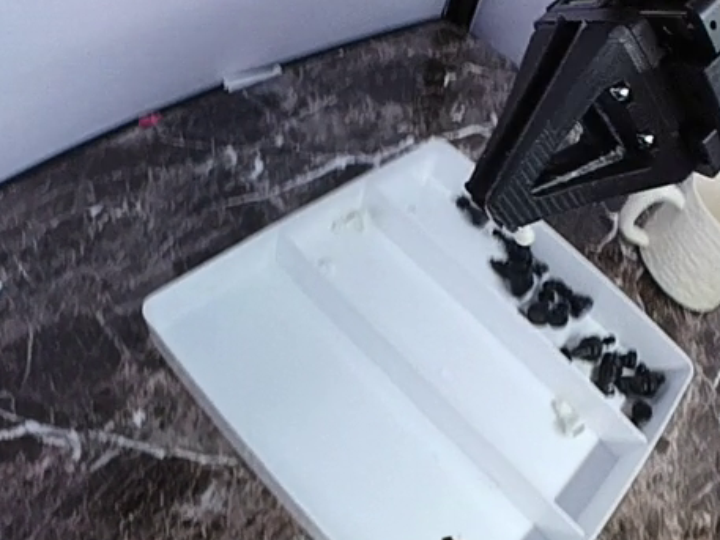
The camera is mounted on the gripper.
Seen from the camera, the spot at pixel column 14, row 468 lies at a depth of 9.6 in.
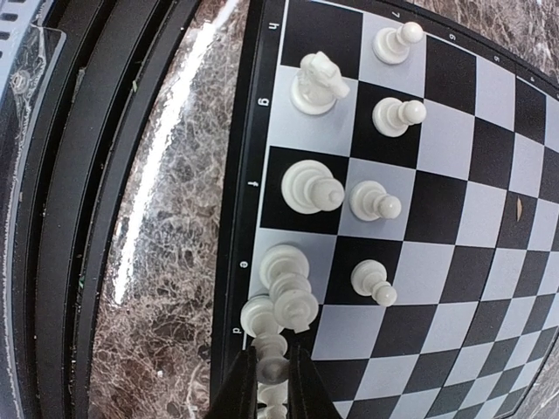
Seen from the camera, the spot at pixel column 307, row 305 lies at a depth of 3.2 in.
